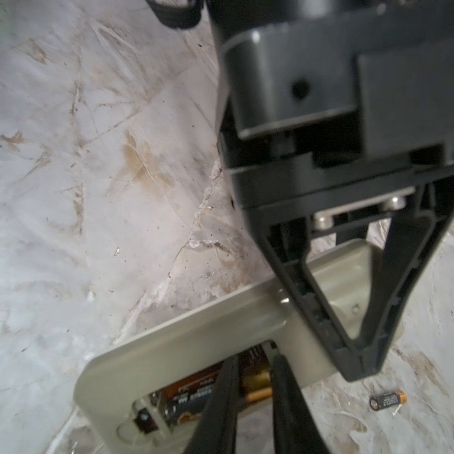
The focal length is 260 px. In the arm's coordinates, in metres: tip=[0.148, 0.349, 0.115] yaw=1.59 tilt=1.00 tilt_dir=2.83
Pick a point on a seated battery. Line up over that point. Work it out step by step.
Seated battery: pixel (188, 401)
Where the gripper would land: (247, 370)
Error right in the picture ~ -0.018 m
Error up in the picture ~ -0.010 m
Picture right, in the arm's axes = (cos(yaw), sin(yaw)) = (cos(1.59), sin(1.59)) = (-0.019, 1.000)
Picture up, in the arm's axes = (-sin(yaw), cos(yaw)) = (-1.000, -0.019)
Move = error right * picture right + error up * picture up = -0.018 * (-0.019, 1.000) + (-0.010) * (-1.000, -0.019) = (0.010, -0.018) m
Goal = tip + move = (0.148, 0.349) + (0.010, -0.018) = (0.158, 0.331) m
Distance to move = sqrt(0.010**2 + (-0.018)**2) = 0.021 m
Lined up before moving (within 0.02 m)? 0.021 >= 0.02, so no
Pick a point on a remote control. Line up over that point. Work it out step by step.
Remote control: pixel (205, 337)
Where the gripper would land: (247, 370)
Error right in the picture ~ -0.019 m
Error up in the picture ~ 0.010 m
Picture right, in the arm's axes = (cos(yaw), sin(yaw)) = (cos(1.59), sin(1.59)) = (-0.019, 1.000)
Picture up, in the arm's axes = (-sin(yaw), cos(yaw)) = (-1.000, -0.019)
Move = error right * picture right + error up * picture up = -0.019 * (-0.019, 1.000) + 0.010 * (-1.000, -0.019) = (-0.010, -0.019) m
Goal = tip + move = (0.148, 0.349) + (-0.010, -0.019) = (0.138, 0.330) m
Distance to move = sqrt((-0.010)**2 + (-0.019)**2) = 0.021 m
Lined up before moving (within 0.02 m)? 0.021 >= 0.02, so no
